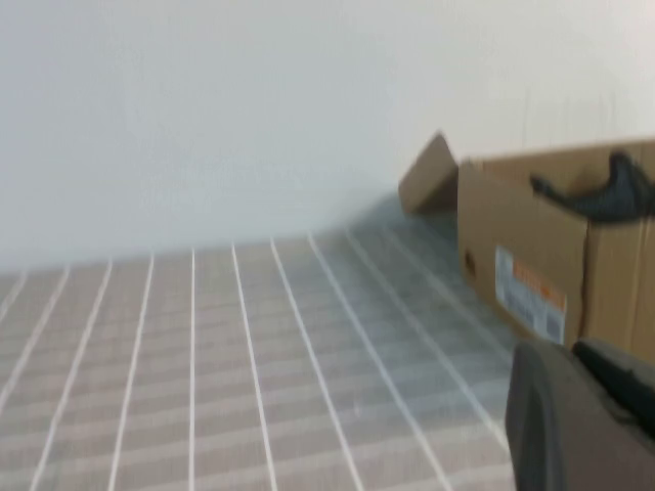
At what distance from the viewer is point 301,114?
0.71 m

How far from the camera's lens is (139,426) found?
43.6cm

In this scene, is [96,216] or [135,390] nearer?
[135,390]

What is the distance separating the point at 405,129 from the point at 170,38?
0.28m

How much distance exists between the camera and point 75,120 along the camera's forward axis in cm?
65.5

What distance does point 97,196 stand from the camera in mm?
699

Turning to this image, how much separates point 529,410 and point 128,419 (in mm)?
404

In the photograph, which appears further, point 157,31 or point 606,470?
point 157,31

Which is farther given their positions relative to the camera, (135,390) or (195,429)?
(135,390)

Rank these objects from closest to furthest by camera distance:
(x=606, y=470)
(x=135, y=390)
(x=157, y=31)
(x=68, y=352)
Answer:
(x=606, y=470) → (x=135, y=390) → (x=68, y=352) → (x=157, y=31)

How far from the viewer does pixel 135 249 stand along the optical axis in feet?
2.42

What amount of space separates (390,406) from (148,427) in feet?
0.55

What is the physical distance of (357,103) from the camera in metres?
0.71

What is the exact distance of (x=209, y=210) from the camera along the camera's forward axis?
0.74 m

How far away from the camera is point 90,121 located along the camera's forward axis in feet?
2.16

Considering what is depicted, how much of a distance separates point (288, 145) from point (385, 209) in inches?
6.03

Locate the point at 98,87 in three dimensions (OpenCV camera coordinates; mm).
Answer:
(-232, -178, 646)

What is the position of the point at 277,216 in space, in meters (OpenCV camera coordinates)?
(-0.057, -0.053, 0.762)

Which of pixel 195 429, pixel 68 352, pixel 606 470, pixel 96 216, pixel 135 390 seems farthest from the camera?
pixel 96 216

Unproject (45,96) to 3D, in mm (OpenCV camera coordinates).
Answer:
(-284, -166, 638)

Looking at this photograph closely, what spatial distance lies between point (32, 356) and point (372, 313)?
30.0 cm

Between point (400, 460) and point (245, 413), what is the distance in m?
0.12

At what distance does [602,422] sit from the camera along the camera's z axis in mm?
83
